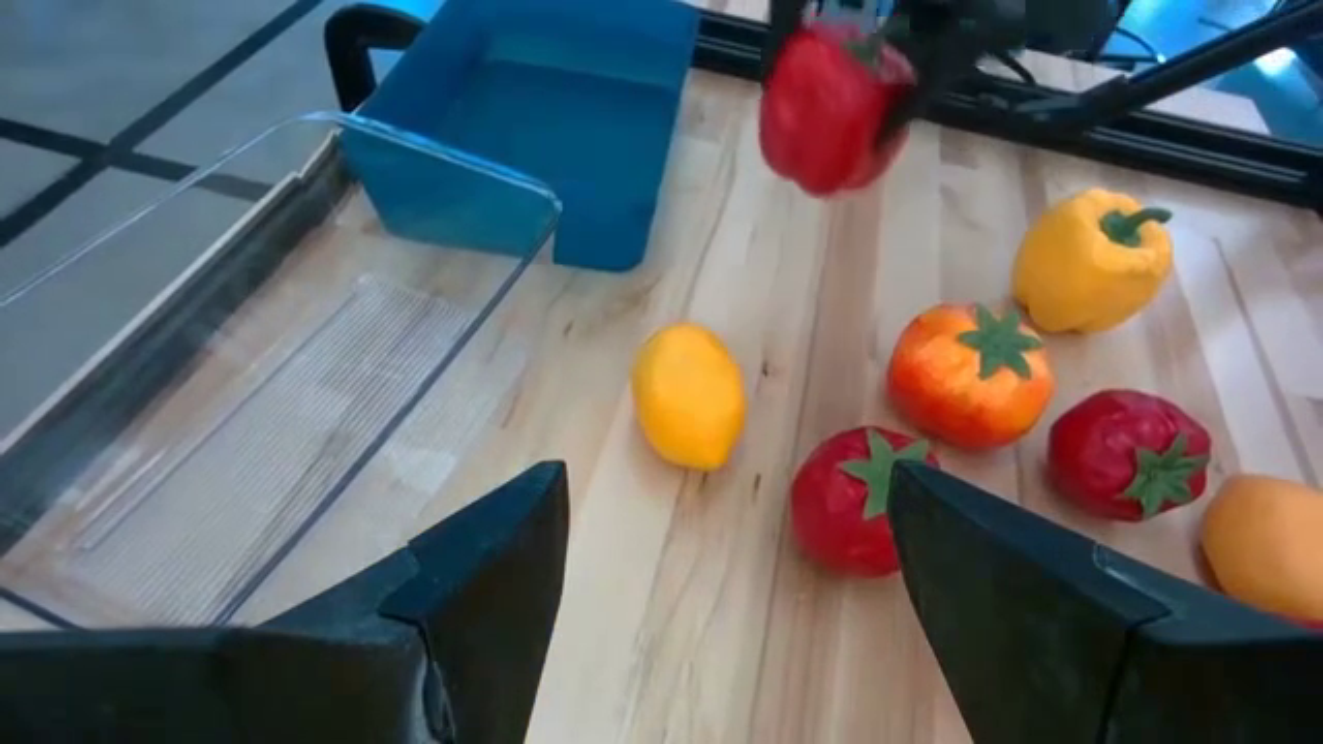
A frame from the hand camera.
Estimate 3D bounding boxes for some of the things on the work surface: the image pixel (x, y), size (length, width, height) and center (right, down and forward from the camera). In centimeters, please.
yellow lemon: [689, 393], [6.5, 4.9, 5.0], [1.2, 2.0, 33.5] cm

